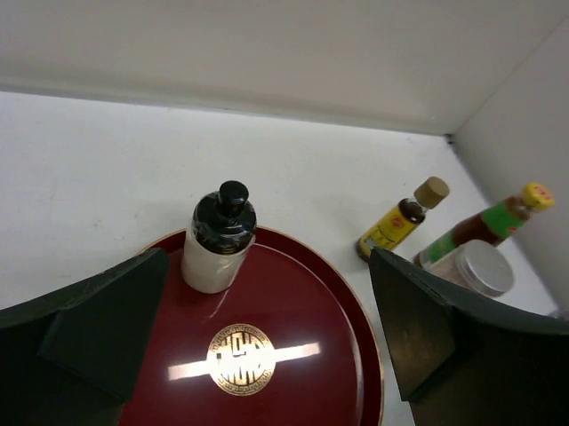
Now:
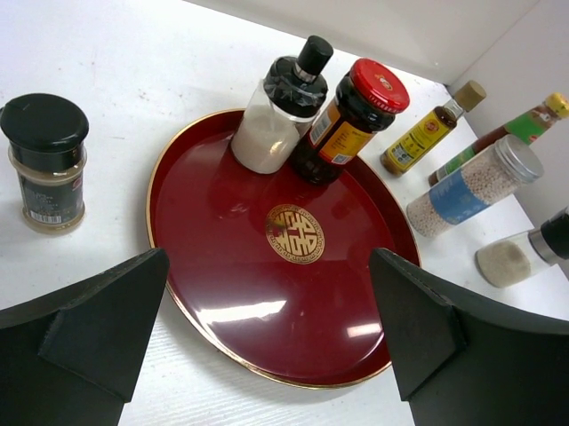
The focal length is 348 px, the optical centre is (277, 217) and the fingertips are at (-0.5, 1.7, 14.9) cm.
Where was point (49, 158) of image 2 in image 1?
out of view
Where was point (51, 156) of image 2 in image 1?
out of view
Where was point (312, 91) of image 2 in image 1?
[235, 232]
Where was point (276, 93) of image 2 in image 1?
[198, 236]
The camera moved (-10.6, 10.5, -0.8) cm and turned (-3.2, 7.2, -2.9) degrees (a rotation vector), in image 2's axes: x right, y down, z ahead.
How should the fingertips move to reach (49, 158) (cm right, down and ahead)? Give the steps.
Match in image 1: out of view, so can't triangulate
Estimated depth ≈ 19.1 cm
Right of the camera ≈ -12.7 cm
Down from the camera ≈ -3.3 cm
Offset = (right, down, depth) − fingertips = (-12.7, -3.3, 19.1) − (-0.5, 1.7, 14.9) = (-12.2, -5.0, 4.2) cm
Between the fingers? no
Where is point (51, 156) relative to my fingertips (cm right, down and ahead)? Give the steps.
Match in image 1: out of view, so can't triangulate
Estimated depth ≈ 19.0 cm
Right of the camera ≈ -12.6 cm
Down from the camera ≈ -3.4 cm
Offset = (right, down, depth) − fingertips = (-12.6, -3.4, 19.0) − (-0.5, 1.7, 14.9) = (-12.1, -5.1, 4.1) cm
Between the fingers? no
